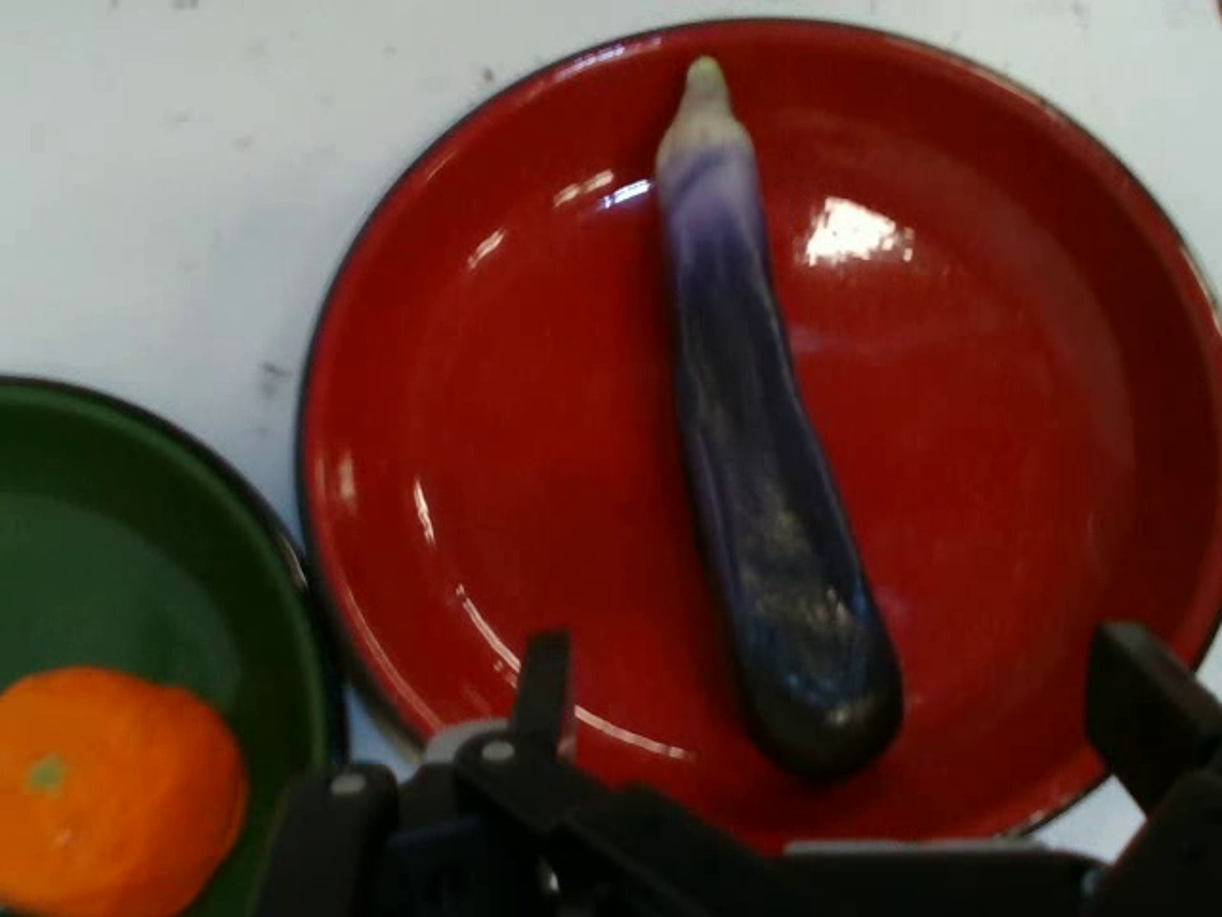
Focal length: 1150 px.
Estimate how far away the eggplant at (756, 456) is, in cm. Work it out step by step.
Real size ≈ 18.1 cm
Opposite edges: (665, 133), (846, 775)
Size in the image = √((846 - 665)² + (775 - 133)²) = 667 px
Depth = focal length × real size / size in the image = 1150 × 18.1 / 667 = 31.2 cm
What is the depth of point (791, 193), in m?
0.355
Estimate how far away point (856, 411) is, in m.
0.331
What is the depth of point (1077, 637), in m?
0.302
